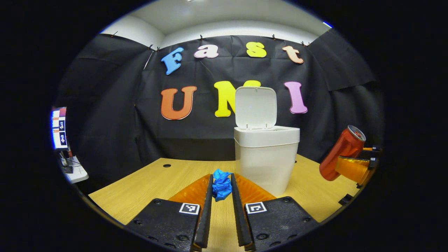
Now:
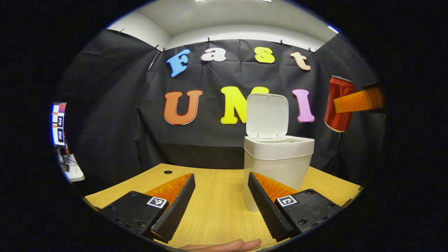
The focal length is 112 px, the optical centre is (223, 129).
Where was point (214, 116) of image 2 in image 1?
[208, 109]
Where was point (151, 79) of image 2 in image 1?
[147, 77]
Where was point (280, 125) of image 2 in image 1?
[269, 116]
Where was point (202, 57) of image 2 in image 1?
[195, 54]
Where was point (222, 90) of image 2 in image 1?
[215, 85]
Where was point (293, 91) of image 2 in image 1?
[285, 84]
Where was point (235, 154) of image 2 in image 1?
[230, 146]
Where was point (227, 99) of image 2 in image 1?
[220, 93]
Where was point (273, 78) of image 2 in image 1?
[265, 71]
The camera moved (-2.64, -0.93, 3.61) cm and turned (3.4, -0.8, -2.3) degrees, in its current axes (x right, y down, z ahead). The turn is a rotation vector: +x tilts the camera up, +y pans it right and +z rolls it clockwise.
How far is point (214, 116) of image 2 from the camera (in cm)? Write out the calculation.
Same point in image 1: (208, 109)
Lens distortion: small
With the camera's turn undone = (208, 109) rotated by (-3.4, 0.8, 2.3) degrees = (210, 115)
Disparity in x = 210 - 214 = -4 px, too small to triangulate
Depth by eye: about 71.4 cm
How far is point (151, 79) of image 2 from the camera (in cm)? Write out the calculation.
Same point in image 1: (147, 77)
Lens distortion: too large to triangulate
Depth by eye: about 68.5 cm
